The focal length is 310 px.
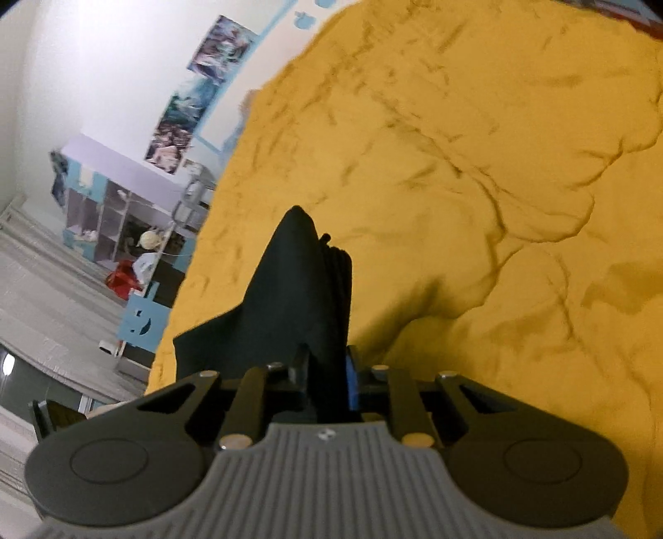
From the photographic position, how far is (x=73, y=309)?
216.1cm

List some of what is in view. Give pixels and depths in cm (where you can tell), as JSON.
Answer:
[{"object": "pants", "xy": [302, 298]}, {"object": "bedspread", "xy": [476, 186], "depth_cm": 25.2}]

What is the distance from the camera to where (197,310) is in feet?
2.976

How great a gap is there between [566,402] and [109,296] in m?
3.268

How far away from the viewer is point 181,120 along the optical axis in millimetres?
1729

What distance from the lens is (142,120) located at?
66.85 inches

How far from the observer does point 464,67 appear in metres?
0.355

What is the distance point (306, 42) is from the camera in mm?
1307

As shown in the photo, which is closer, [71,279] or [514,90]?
[514,90]

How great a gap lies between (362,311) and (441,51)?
50.4cm

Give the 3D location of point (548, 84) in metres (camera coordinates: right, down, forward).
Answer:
(0.226, -0.199, 0.209)

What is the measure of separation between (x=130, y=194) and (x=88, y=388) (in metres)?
1.683

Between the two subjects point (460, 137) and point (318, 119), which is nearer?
point (460, 137)

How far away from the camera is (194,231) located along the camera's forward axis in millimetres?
1954

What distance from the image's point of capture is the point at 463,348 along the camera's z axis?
7.89 inches

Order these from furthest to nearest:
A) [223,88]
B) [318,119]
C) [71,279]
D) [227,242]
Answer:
1. [71,279]
2. [223,88]
3. [227,242]
4. [318,119]

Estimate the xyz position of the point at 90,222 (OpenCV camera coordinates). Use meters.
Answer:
(-2.062, -0.495, 2.110)

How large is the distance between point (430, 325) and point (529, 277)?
8.7cm
